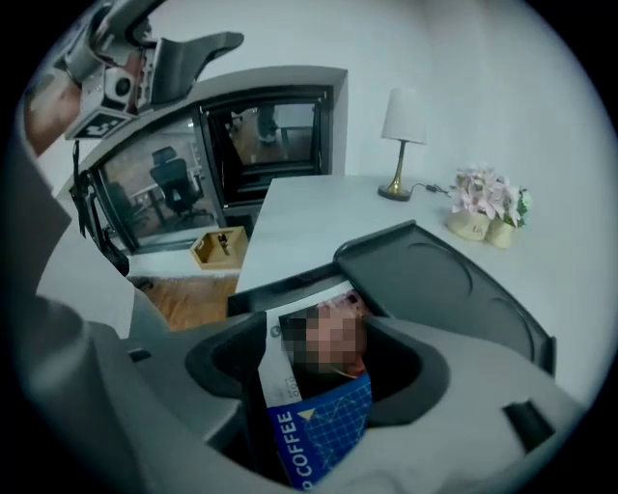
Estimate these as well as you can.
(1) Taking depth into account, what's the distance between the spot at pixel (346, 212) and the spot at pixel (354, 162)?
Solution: 21.9 inches
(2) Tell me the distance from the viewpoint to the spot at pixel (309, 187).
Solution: 22.5 inches
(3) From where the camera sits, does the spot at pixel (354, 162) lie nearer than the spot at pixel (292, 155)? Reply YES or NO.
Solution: YES
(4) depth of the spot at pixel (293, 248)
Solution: 10.2 inches
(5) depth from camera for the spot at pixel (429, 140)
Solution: 26.4 inches
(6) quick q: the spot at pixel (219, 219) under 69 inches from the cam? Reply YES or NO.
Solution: YES
